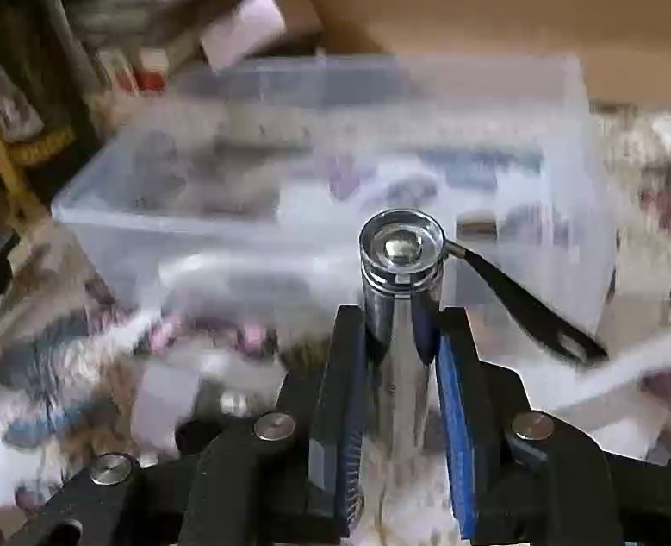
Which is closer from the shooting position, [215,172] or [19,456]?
[19,456]

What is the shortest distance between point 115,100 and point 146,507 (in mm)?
386

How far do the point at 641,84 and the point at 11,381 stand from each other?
489 mm

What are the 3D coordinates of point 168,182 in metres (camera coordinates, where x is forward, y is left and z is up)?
(0.367, 0.122, 0.062)

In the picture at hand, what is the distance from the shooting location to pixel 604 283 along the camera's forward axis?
0.17 m

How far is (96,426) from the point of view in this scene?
0.786 feet

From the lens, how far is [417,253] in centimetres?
10.1

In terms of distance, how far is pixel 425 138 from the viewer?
1.171ft

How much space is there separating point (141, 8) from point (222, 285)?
0.746 ft

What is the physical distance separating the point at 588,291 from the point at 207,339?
0.18 m

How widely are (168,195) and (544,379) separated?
10.78 inches

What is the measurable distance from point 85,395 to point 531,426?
9.57 inches

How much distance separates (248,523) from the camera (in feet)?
0.20

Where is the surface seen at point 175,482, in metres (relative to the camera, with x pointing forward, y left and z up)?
(0.076, 0.025, -0.033)

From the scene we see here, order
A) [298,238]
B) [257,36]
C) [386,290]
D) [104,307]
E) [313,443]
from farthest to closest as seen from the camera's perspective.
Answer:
1. [257,36]
2. [104,307]
3. [298,238]
4. [386,290]
5. [313,443]

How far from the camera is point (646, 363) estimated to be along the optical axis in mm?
207

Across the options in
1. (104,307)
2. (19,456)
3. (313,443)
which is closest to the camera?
(313,443)

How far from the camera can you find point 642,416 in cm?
19.1

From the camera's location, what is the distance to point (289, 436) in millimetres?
81

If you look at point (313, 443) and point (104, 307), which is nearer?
point (313, 443)

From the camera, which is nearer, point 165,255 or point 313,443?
point 313,443

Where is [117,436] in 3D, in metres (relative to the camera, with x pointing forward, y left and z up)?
(0.234, 0.106, -0.081)

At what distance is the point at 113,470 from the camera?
0.07m
